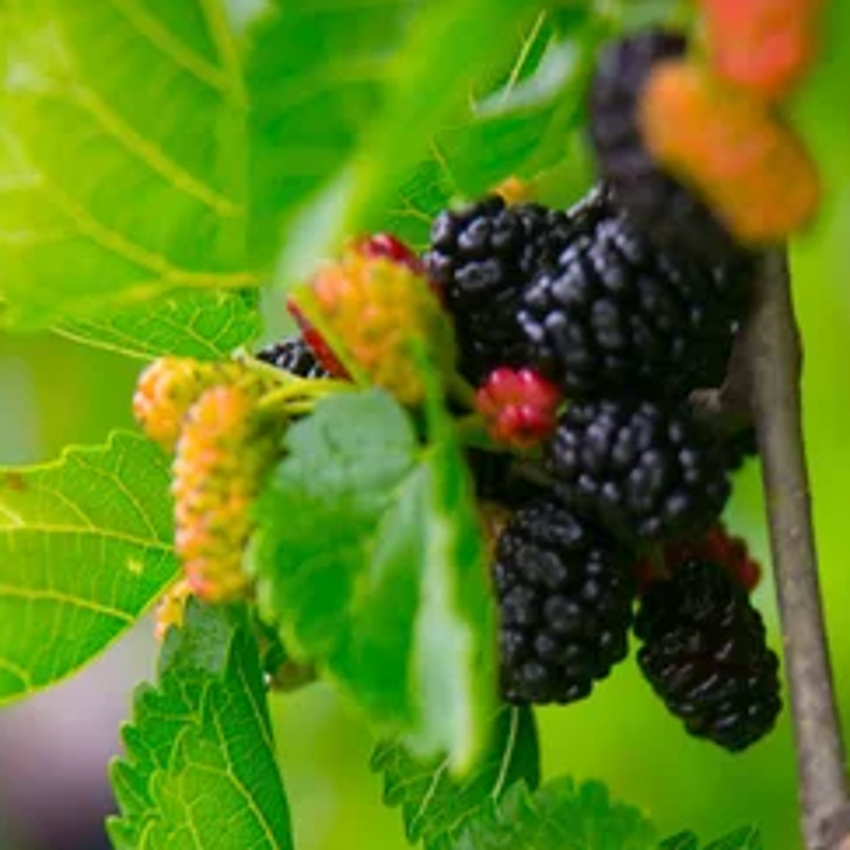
the cluster of berries at (540,425) width, estimated (meters) = 0.064
the orange unripe mulberry at (222,487) real-world length (meters) = 0.021
